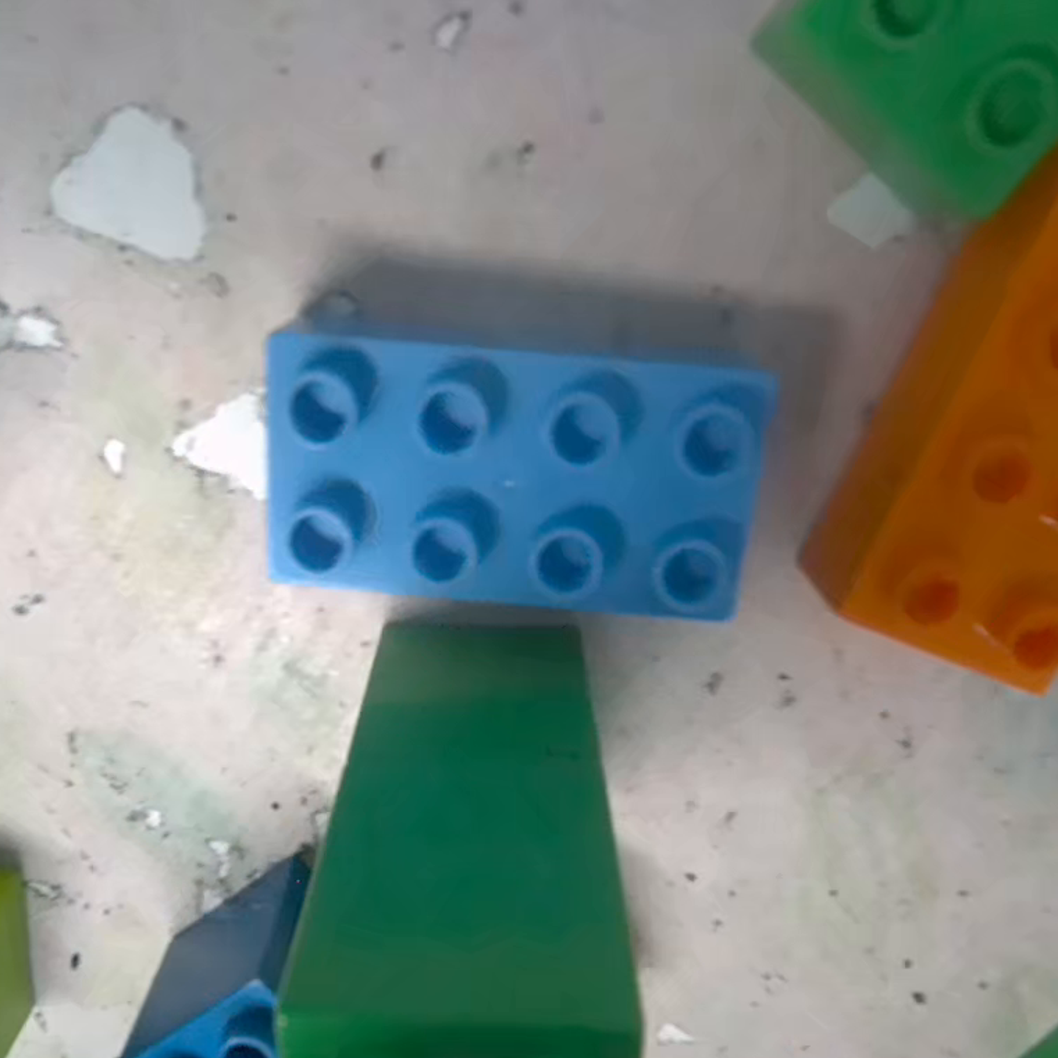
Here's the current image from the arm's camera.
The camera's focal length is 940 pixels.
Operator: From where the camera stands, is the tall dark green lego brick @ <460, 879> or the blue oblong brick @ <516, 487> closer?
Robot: The tall dark green lego brick.
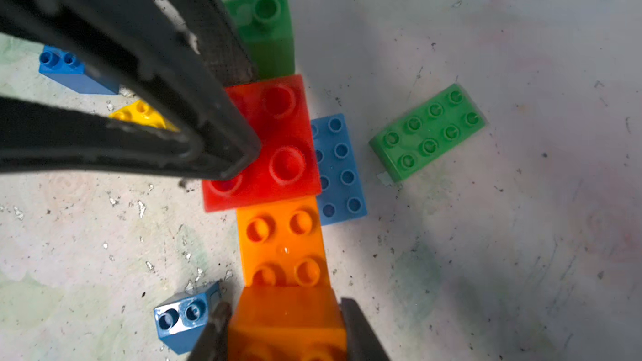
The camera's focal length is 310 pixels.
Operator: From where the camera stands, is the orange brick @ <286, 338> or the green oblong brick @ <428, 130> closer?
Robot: The orange brick.
